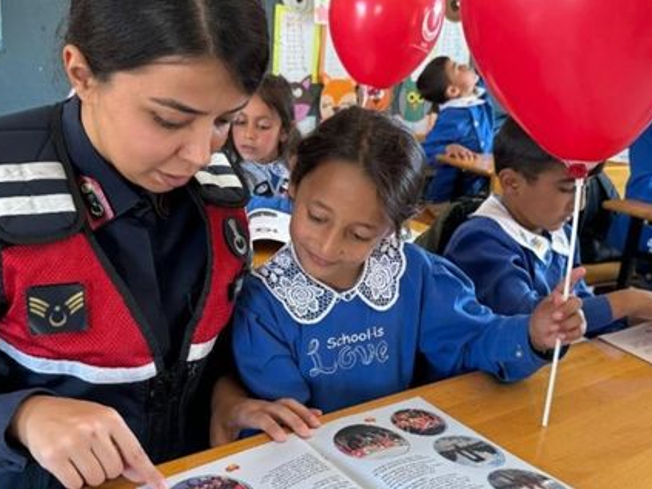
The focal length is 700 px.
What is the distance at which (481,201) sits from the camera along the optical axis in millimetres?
1720

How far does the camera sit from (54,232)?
2.55 feet

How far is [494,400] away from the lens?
3.24ft

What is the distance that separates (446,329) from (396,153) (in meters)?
0.30

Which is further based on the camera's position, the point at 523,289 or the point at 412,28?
the point at 412,28

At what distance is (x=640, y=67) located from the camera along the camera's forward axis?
815mm

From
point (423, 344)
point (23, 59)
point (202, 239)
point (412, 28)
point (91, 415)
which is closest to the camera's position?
point (91, 415)

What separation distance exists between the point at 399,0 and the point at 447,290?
1191mm

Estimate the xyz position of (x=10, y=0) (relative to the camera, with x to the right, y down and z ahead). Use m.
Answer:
(-1.15, -0.88, 2.56)

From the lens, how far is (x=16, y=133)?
33.4 inches

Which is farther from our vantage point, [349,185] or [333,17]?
[333,17]

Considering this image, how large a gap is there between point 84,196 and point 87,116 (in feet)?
0.35

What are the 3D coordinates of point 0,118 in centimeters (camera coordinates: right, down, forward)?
(-41, -16, 88)

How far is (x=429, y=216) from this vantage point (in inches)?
106

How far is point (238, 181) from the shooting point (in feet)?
3.45

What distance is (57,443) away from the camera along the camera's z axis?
2.16 ft

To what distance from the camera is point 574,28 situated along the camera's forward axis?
798mm

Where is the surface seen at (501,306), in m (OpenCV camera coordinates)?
(0.34, 0.12, 1.36)

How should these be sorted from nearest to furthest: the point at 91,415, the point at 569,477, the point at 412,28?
the point at 91,415, the point at 569,477, the point at 412,28

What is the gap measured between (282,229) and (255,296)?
620mm

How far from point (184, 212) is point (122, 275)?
15 centimetres

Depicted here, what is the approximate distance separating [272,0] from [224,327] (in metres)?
2.51

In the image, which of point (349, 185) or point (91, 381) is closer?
point (91, 381)
